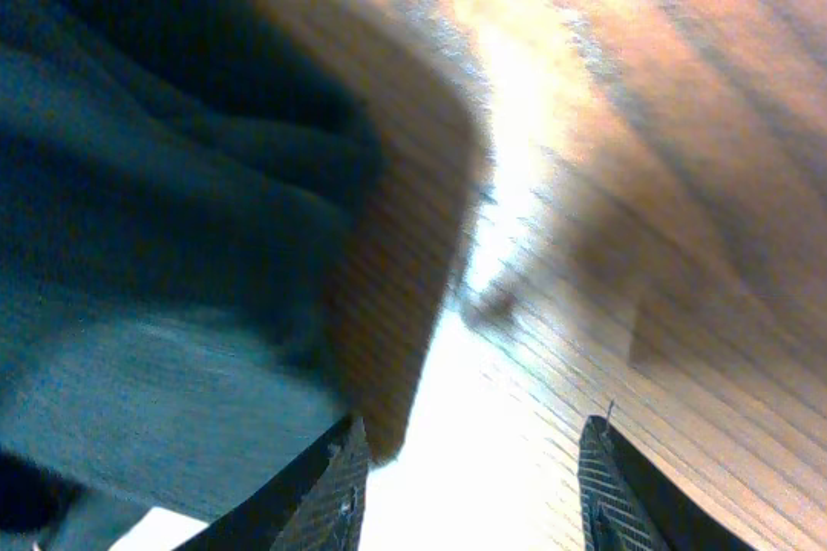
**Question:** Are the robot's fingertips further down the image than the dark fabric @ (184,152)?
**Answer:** yes

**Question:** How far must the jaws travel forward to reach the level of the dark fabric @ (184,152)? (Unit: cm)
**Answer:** about 2.6 cm

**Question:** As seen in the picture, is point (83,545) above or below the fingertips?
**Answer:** below

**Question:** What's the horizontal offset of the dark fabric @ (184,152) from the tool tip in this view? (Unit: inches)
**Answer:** left by 2.3 in

